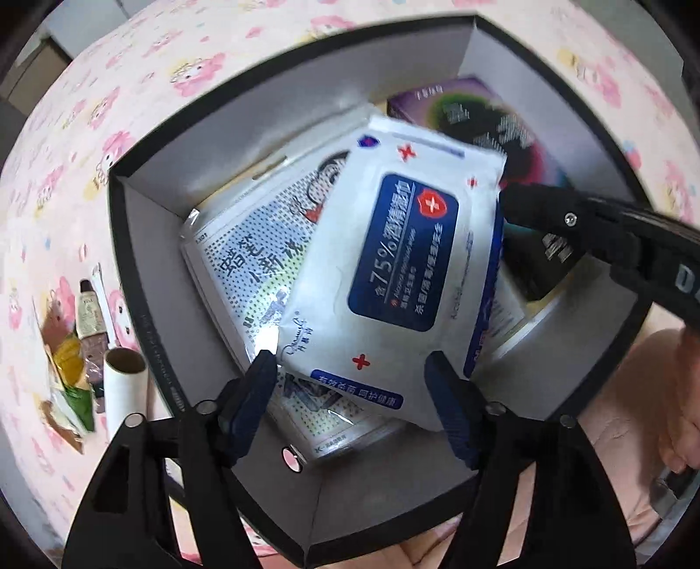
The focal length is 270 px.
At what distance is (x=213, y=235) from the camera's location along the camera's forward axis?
0.22 m

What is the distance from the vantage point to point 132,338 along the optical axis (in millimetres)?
238

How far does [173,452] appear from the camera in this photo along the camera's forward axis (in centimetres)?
5.7

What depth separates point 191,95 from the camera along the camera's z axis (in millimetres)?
279

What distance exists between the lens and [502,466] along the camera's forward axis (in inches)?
1.88

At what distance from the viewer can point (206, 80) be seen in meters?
0.28

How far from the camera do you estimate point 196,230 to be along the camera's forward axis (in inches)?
8.60

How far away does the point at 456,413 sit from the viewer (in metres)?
0.08
